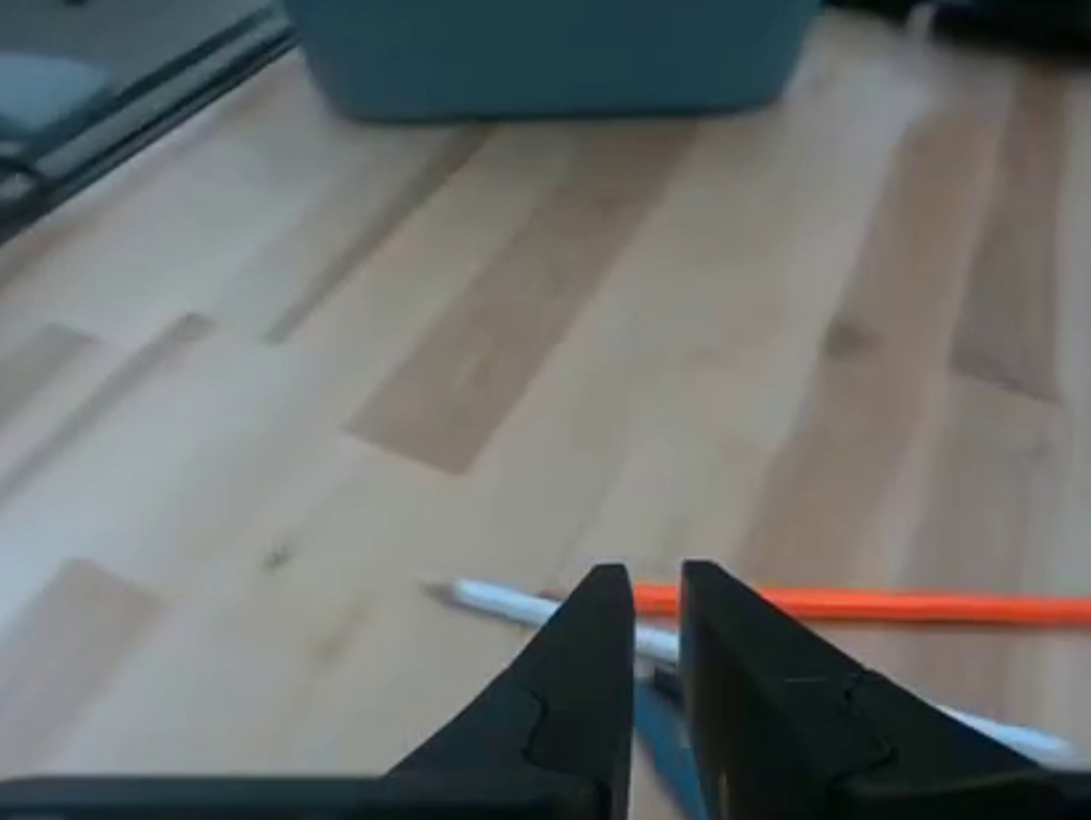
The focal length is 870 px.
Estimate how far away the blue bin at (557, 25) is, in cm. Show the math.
Real size ≈ 23.2 cm
Edge pixels: (296, 42), (802, 42)
Size in the image = 802 − 296 = 506 px
Distance from the camera = focal length × real size ÷ size in the image = 870 × 23.2 ÷ 506 = 39.9 cm
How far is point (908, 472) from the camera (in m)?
0.278
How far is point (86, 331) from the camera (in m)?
0.319
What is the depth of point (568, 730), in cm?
6.3
